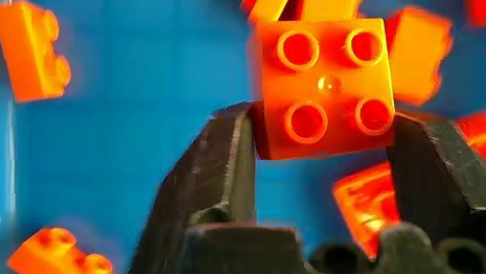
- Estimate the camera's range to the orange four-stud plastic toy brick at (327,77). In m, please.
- 0.100 metres.
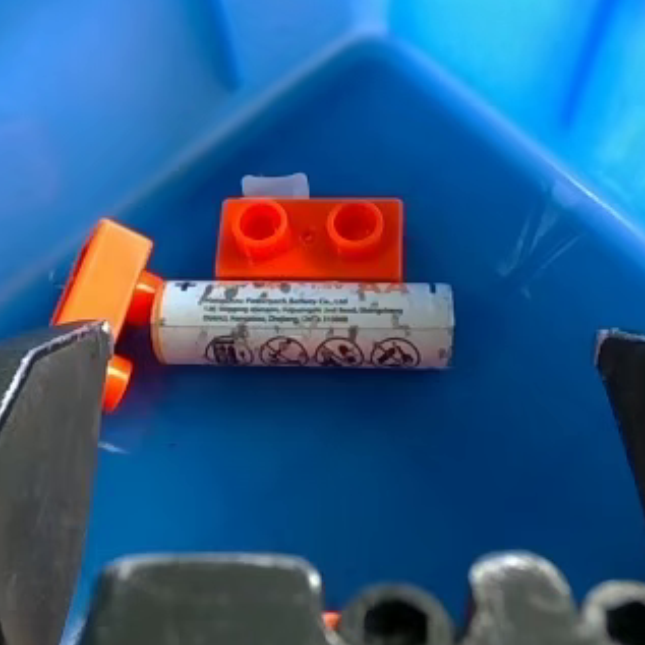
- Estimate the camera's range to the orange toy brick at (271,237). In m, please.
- 0.140 metres.
